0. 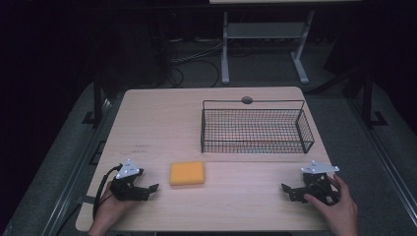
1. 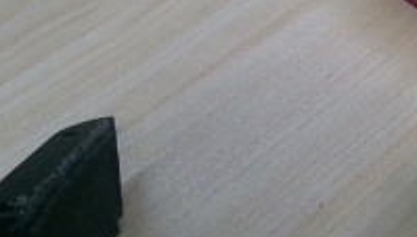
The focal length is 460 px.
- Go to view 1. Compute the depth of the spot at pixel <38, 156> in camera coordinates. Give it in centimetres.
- Roughly 7.8 centimetres
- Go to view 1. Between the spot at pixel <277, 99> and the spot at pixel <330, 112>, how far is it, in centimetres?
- Roughly 1.4 centimetres
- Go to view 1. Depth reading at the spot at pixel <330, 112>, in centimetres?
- Roughly 11.6 centimetres
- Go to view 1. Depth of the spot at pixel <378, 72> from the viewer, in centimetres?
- Roughly 12.1 centimetres
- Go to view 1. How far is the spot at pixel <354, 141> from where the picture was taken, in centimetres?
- Roughly 11.2 centimetres
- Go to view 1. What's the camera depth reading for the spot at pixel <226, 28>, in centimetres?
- Roughly 13.1 centimetres
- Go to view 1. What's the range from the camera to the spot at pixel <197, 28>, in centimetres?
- Roughly 13.1 centimetres
